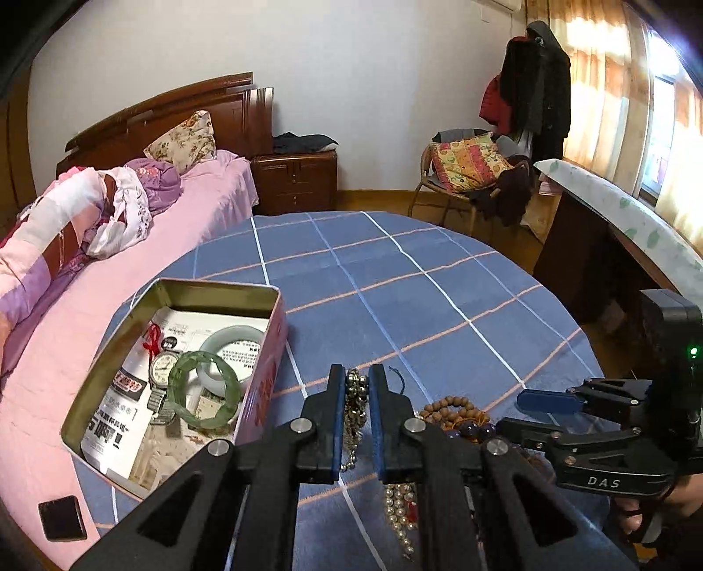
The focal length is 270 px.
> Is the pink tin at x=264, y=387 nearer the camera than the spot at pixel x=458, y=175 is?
Yes.
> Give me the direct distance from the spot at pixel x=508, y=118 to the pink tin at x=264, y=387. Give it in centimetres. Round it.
206
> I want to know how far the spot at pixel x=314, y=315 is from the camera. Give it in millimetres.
272
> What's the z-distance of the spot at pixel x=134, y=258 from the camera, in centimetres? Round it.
60
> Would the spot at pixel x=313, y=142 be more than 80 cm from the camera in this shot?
Yes.
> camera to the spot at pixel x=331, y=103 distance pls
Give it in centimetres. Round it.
154
